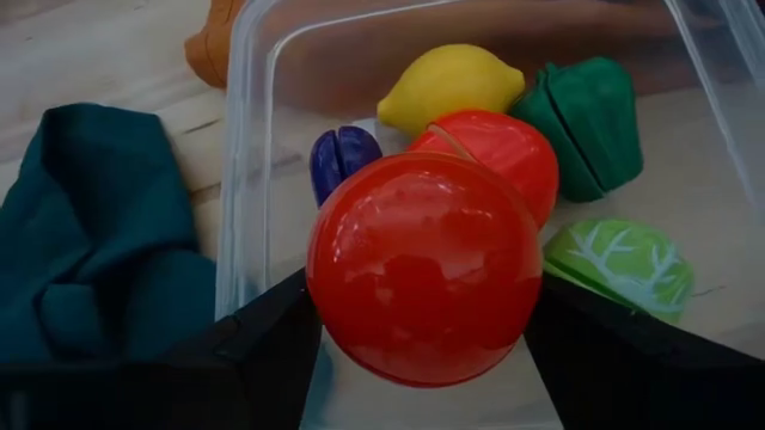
Question: Estimate depth: the round red produce seen at (360, 300).
Answer: 7.6 centimetres

Question: I'm wondering whether the round red produce seen at (360, 300) is less wide than 10 centimetres.
Answer: yes

